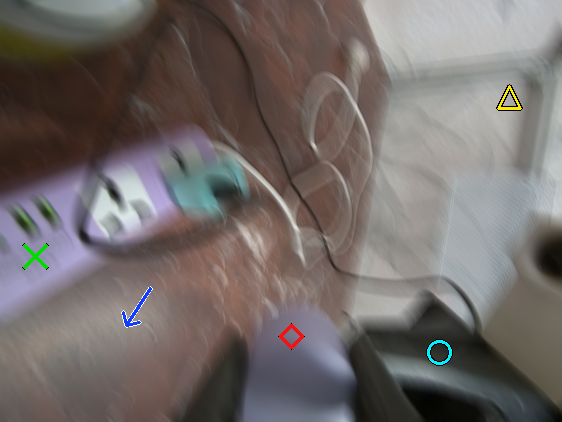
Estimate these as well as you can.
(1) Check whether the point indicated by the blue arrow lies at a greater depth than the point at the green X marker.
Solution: yes
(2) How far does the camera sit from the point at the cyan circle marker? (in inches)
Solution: 3.9 inches
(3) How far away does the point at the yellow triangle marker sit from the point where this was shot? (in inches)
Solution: 22.4 inches
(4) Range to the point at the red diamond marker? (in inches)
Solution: 3.1 inches
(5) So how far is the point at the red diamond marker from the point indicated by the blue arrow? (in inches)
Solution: 7.6 inches
